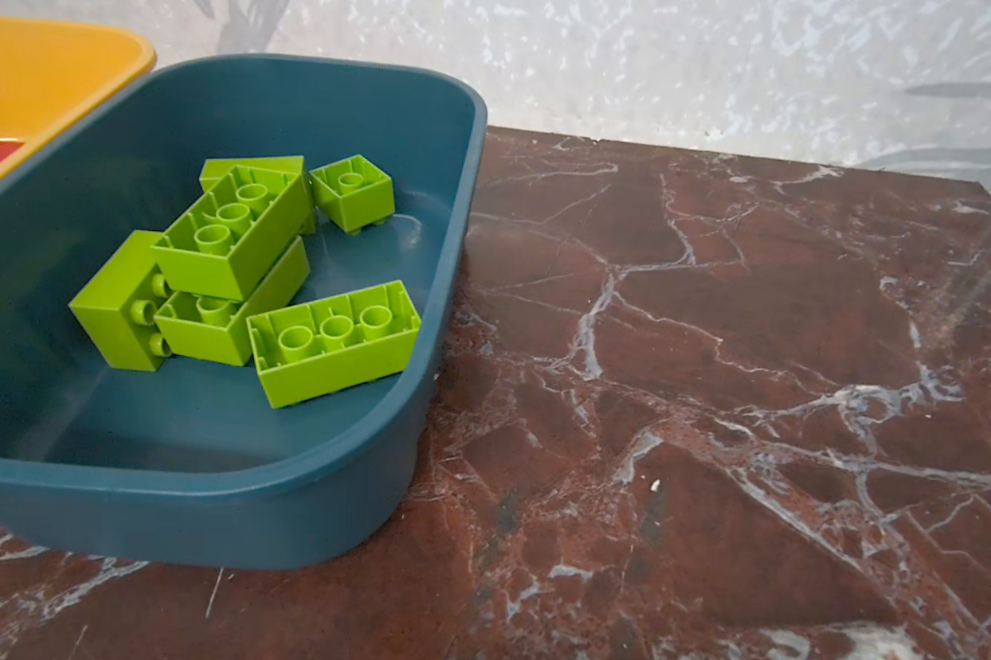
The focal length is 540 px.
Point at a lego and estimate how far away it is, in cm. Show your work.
Position in the image: (330, 344)
Edge pixels: (327, 299), (348, 387)
Span in the image = sqrt((348 - 327)**2 + (387 - 299)**2) = 90 px
Real span ~ 3.8 cm
Distance = focal length * real span / span in the image = 540 * 3.8 / 90 = 22.8 cm
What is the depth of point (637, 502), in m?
0.202
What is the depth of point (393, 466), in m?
0.162
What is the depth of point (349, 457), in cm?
13.1
